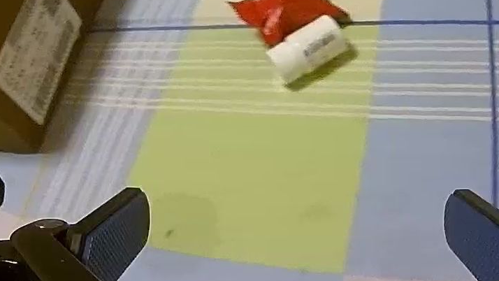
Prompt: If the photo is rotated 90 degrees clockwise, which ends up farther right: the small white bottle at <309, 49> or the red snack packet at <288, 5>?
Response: the red snack packet

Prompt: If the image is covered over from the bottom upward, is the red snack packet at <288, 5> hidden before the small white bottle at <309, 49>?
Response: no

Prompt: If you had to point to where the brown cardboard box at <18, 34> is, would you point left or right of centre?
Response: left

